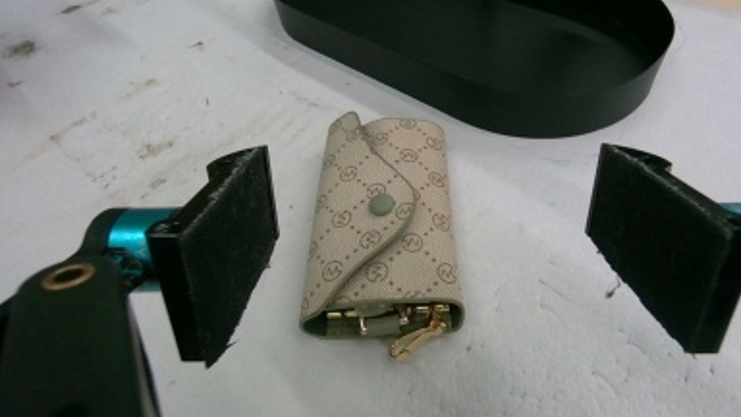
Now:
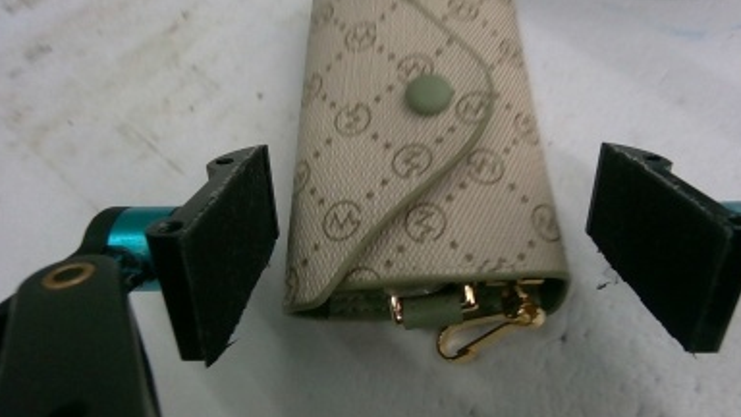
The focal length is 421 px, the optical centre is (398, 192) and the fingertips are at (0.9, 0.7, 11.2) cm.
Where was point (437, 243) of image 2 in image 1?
[382, 282]
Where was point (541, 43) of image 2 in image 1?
[466, 170]
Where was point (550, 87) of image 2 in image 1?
[470, 198]
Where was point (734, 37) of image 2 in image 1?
[588, 163]
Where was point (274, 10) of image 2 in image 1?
[302, 154]
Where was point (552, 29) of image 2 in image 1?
[475, 161]
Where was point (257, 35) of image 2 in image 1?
[291, 170]
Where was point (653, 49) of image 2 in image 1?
[537, 172]
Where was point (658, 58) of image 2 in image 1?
[540, 178]
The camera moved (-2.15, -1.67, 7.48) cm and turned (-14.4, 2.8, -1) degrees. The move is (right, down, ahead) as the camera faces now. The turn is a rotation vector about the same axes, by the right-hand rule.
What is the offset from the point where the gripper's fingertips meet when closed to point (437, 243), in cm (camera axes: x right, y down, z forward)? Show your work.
Match in image 1: (382, 282)
Lens distortion: small
Corrected for the turn = (382, 282) rotated by (14.4, -2.8, 1) degrees = (361, 174)
Parallax in x = 361 − 437 = -76 px
Pixels from centre = 361 − 398 = -37 px
Depth = (focal length × move right − pixels from centre × move ahead) / parallax = (421 × (-2.15) − (-37) × 7.48) / (-76) = (-905.15 − (-276.76)) / (-76) = -628.39 / (-76) = 8.3 cm
Right of the camera = (x − centre x) × depth / focal length = (437 − 398) × 8.3 / 421 = 0.8 cm
Down from the camera = (y − centre y) × depth / focal length = (243 − 192) × 8.3 / 421 = 1.0 cm
From the fingertips = (right, down, depth) − fingertips = (0.8, 1.0, 8.3) − (0.9, 0.7, 11.2) = (-0.1, 0.3, -2.9) cm
Between the fingers? maybe
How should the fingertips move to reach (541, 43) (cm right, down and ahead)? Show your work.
Match in image 1: (466, 170)
Lens distortion: small
Corrected for the turn = (466, 170) rotated by (14.4, -2.8, 1) degrees = (449, 62)
Parallax in x = 449 − 541 = -92 px
Pixels from centre = 449 − 398 = 51 px
Depth = (focal length × move right − pixels from centre × move ahead) / parallax = (421 × (-2.15) − 51 × 7.48) / (-92) = (-905.15 − 381.48) / (-92) = -1286.63 / (-92) = 14.0 cm
Right of the camera = (x − centre x) × depth / focal length = (541 − 398) × 14.0 / 421 = 4.8 cm
Down from the camera = (y − centre y) × depth / focal length = (43 − 192) × 14.0 / 421 = -5.0 cm
From the fingertips = (right, down, depth) − fingertips = (4.8, -5.0, 14.0) − (0.9, 0.7, 11.2) = (3.9, -5.7, 2.8) cm
Between the fingers? no
